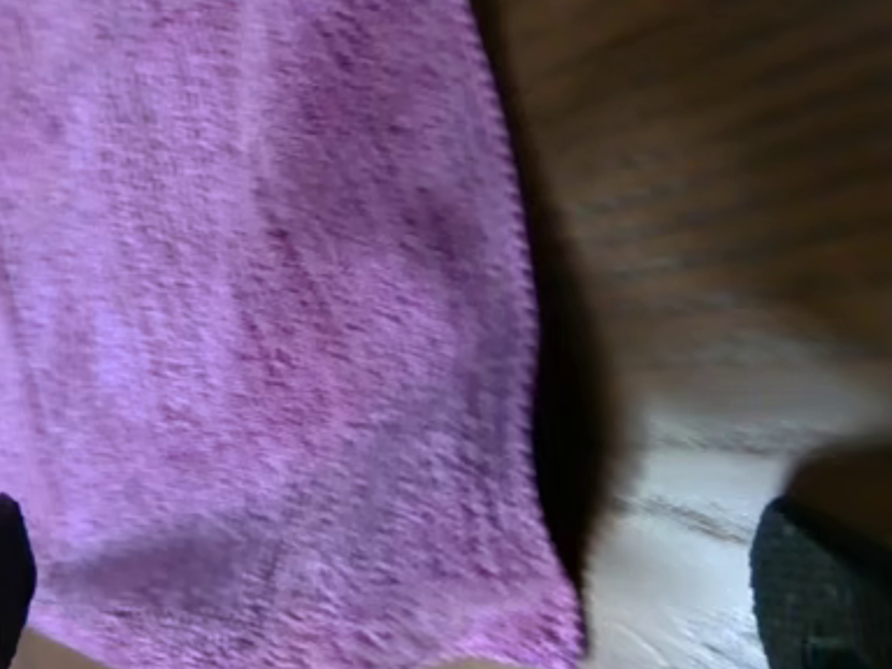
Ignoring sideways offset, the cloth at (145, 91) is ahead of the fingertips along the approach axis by 93mm.
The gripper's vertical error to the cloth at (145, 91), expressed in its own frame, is 40mm up.
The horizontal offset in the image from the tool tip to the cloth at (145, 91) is 52mm left.
